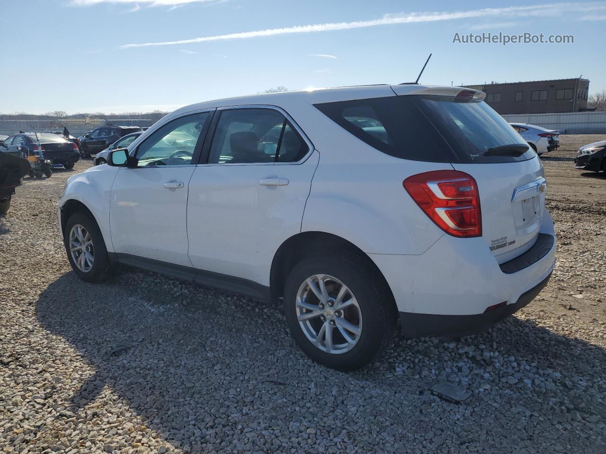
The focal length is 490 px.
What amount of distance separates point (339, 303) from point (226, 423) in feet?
3.38

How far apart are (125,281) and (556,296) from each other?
449 centimetres

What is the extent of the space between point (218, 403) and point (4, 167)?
8.06 m

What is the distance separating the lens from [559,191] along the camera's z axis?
437 inches

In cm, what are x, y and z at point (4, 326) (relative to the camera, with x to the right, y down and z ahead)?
(-259, 87, 427)

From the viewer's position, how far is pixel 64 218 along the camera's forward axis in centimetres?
564

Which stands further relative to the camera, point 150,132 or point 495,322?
point 150,132

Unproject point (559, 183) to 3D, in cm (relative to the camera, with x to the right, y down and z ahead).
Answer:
(649, -111, 1240)

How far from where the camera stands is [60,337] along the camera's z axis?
4051 millimetres

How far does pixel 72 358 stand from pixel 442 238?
2820 mm

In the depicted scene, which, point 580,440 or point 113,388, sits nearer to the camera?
point 580,440

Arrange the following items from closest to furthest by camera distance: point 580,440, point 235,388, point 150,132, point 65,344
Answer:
point 580,440, point 235,388, point 65,344, point 150,132

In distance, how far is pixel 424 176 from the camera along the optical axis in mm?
2863

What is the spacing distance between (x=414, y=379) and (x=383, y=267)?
0.89m

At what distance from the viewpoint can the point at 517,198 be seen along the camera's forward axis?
3.12 metres

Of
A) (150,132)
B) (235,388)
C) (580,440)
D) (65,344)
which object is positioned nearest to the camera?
(580,440)

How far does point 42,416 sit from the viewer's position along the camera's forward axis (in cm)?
295

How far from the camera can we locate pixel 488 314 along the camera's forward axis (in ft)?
9.55

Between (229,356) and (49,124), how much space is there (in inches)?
2791

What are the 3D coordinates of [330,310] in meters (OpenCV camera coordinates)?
(0.19, 0.57, 3.32)

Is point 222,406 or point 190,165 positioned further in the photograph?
point 190,165

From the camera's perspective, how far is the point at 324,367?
347 cm

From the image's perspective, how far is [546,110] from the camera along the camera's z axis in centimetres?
6394
